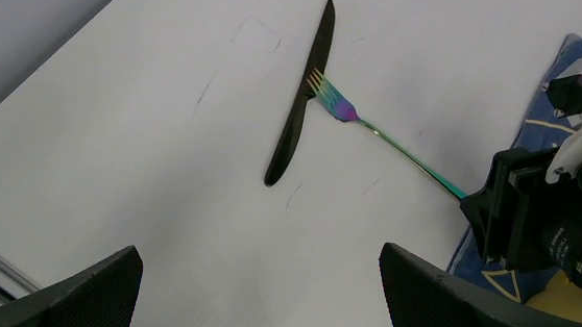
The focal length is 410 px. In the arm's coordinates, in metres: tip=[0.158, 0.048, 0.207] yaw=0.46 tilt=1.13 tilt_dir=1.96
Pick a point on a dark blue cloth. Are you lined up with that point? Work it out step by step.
Dark blue cloth: at (514, 285)
Going straight down, the gripper lands at: (227, 286)
Gap right in the image ≈ 0.269 m
Gap up in the image ≈ 0.000 m
Image right, in the arm's axes = (cos(yaw), sin(yaw)) = (cos(0.46), sin(0.46)) = (0.896, 0.444)
Image up, in the arm's axes = (-sin(yaw), cos(yaw)) = (-0.444, 0.896)
Move = gap right · image right + gap up · image up = 0.269 · (0.896, 0.444) + 0.000 · (-0.444, 0.896) = (0.241, 0.119) m
Goal = tip + move = (0.158, 0.048) + (0.241, 0.119) = (0.399, 0.167) m
Distance to move = √(0.241² + 0.119²) = 0.269 m
Lined up (within 0.02 m)? 0.269 ≥ 0.02, so no
